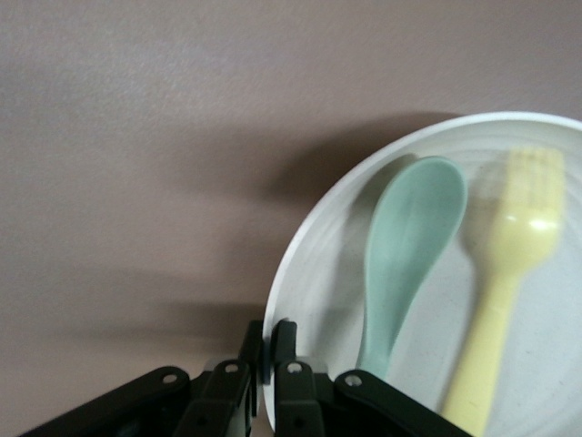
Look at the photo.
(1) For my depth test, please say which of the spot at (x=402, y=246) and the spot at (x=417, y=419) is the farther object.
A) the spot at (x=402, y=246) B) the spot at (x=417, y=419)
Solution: A
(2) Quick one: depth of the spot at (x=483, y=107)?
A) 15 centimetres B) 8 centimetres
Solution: A
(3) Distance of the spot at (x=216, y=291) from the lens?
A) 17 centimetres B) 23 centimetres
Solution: A
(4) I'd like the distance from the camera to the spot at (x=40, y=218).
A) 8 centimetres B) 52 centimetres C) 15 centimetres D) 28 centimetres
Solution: C
